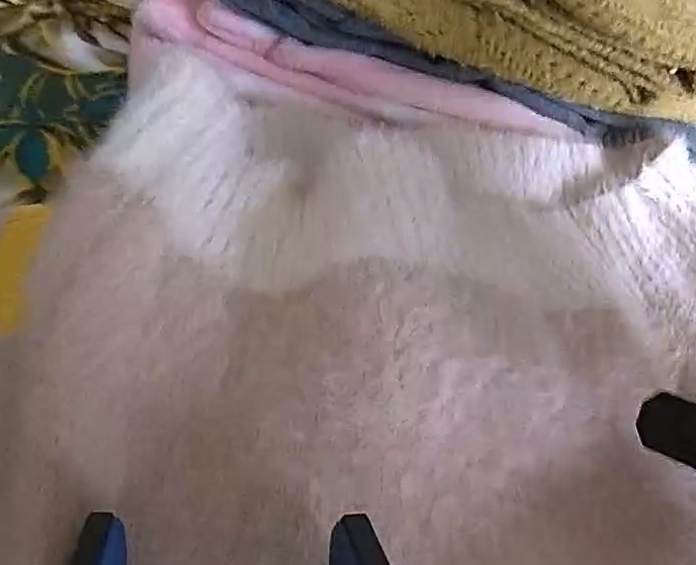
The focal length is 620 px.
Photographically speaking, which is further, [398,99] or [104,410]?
[398,99]

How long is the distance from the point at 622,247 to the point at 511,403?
0.12m

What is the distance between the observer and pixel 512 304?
207mm

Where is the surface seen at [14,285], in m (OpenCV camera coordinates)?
(-0.090, -0.001, 0.154)

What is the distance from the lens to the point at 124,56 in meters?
0.30

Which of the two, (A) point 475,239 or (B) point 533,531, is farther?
(A) point 475,239

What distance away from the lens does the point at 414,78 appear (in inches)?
10.35

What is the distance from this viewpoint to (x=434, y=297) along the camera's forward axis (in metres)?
0.19

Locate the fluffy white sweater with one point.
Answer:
[385,405]

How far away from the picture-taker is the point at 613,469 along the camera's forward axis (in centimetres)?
17.7

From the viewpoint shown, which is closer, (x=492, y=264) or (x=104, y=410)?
(x=104, y=410)

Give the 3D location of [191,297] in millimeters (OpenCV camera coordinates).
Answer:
(-40, 4, 157)

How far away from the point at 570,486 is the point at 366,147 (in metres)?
0.14

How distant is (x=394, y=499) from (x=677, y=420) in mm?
102

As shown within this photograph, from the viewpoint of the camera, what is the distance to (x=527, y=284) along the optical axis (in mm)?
220

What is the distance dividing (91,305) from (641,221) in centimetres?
23.5

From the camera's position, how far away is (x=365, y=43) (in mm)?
253

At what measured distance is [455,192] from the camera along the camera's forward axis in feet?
0.78
